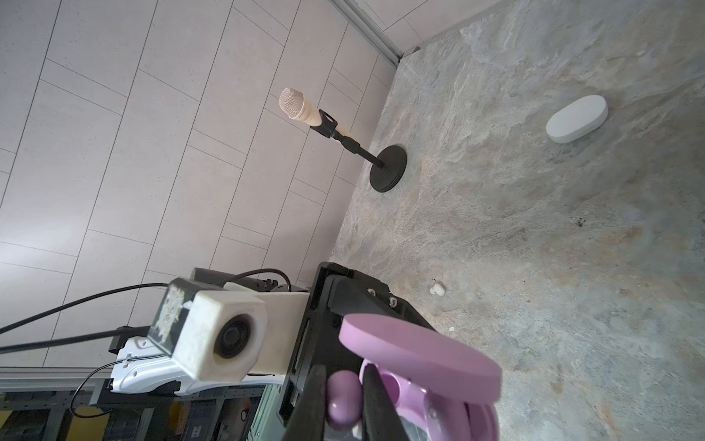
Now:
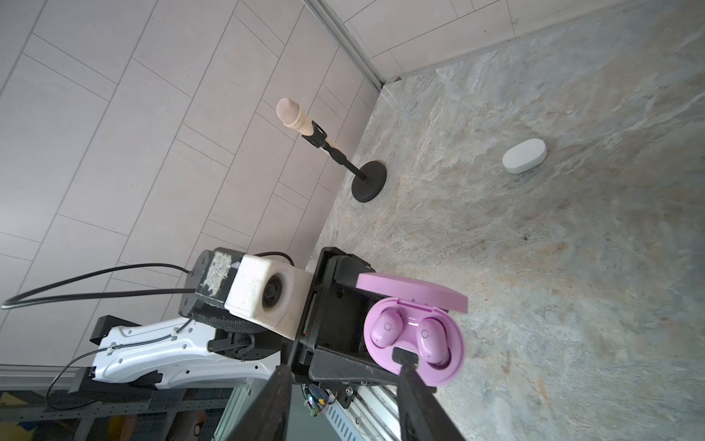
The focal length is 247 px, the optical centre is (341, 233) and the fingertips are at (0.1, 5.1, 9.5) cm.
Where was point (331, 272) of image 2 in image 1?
[326, 296]
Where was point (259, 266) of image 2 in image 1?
[210, 309]
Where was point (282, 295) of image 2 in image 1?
[250, 338]
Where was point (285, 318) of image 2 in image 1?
[259, 363]
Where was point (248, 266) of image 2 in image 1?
[199, 309]
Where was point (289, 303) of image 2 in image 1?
[261, 346]
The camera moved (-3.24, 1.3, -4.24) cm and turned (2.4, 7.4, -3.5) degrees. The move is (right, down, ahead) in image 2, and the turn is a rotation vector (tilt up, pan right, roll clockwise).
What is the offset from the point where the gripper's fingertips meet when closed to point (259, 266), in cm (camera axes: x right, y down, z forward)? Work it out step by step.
Match in image 1: (210, 309)
Lens distortion: small
Corrected for the turn = (210, 309) rotated by (-2.4, -7.4, 3.5) degrees = (158, 317)
Shift in x = 158 - 259 = -101 px
Pixels from centre = 158 - 341 = -183 px
Depth = (focal length · move right - pixels from centre · move ahead) / shift = (247 · (-3.24) - (-183) · (-4.24)) / (-101) = (-800.28 - 775.92) / (-101) = -1576.2 / (-101) = 15.6 cm
Right of the camera ≈ -5.2 cm
Down from the camera ≈ 1.9 cm
From the fingertips = (right, down, depth) - fingertips = (-5.2, 1.9, 15.6) - (0.1, 5.1, 9.5) = (-5.3, -3.2, 6.1) cm
If I closed now, would that point be between the fingertips? no
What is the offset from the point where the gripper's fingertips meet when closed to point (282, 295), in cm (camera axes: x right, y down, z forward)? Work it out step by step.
Match in image 1: (250, 338)
Lens distortion: small
Corrected for the turn = (250, 338) rotated by (-2.4, -7.4, 3.5) degrees = (202, 350)
Shift in x = 202 - 282 = -80 px
Pixels from centre = 202 - 341 = -139 px
Depth = (focal length · move right - pixels from centre · move ahead) / shift = (247 · (-3.24) - (-139) · (-4.24)) / (-80) = (-800.28 - 589.36) / (-80) = -1389.64 / (-80) = 17.4 cm
Right of the camera ≈ -4.2 cm
Down from the camera ≈ 4.0 cm
From the fingertips = (right, down, depth) - fingertips = (-4.2, 4.0, 17.4) - (0.1, 5.1, 9.5) = (-4.3, -1.1, 7.9) cm
If I closed now, would that point be between the fingertips? no
